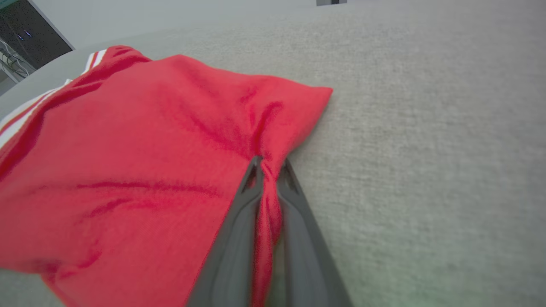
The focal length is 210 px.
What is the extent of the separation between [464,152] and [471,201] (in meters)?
0.023

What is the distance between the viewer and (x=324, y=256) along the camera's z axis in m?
0.057

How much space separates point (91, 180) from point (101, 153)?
15 millimetres

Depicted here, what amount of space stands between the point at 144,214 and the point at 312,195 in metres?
0.077

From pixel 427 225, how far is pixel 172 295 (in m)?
0.097

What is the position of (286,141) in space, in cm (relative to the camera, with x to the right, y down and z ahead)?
(0.7, -0.5, 9.7)

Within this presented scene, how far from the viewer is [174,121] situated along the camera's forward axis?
0.117m

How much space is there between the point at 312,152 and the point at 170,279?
0.081 metres

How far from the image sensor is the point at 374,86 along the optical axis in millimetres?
125

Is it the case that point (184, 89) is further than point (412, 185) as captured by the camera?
Yes

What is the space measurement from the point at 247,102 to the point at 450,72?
12.1 cm

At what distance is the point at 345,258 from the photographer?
0.074 meters

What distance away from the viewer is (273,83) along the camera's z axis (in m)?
0.125

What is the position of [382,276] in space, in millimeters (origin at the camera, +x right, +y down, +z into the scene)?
(37, 42, 69)

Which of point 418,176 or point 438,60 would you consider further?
point 438,60

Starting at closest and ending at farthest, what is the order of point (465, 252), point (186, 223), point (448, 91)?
point (465, 252) → point (186, 223) → point (448, 91)

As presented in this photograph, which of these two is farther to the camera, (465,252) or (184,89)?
(184,89)

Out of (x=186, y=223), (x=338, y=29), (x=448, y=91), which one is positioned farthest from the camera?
(x=338, y=29)

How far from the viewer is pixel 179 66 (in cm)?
14.3

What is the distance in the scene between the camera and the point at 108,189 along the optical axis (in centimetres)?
10.3

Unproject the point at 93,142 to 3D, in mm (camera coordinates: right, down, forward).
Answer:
(-102, -5, 116)

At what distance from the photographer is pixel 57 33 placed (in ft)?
2.601

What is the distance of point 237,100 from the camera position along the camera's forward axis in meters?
0.118
